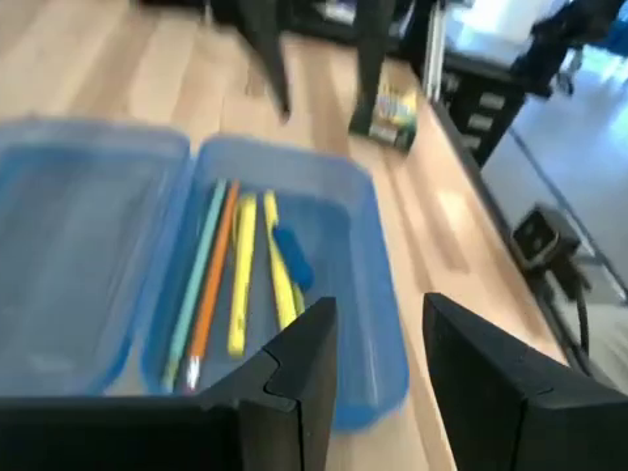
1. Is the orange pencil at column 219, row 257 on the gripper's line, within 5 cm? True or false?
false
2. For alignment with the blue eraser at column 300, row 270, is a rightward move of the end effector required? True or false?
false
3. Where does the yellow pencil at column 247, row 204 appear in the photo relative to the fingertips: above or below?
The yellow pencil at column 247, row 204 appears above the fingertips in the photo.
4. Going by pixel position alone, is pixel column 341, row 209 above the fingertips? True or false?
True.
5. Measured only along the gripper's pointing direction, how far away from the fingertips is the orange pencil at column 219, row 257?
The orange pencil at column 219, row 257 is 17.6 cm ahead.
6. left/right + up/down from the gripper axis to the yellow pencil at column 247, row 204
The sideways and vertical offset from the gripper's axis to the yellow pencil at column 247, row 204 is 8.4 cm to the left and 3.3 cm down.
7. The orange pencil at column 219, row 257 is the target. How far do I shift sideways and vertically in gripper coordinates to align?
Shift 9.5 cm to the left and 5.6 cm down.
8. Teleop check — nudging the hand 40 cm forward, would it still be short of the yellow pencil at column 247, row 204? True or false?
false
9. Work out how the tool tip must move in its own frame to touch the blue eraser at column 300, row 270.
The fingertips will meet the blue eraser at column 300, row 270 after a gripper-frame move of 3.9 cm to the left, 6.6 cm down and 17.6 cm forward.
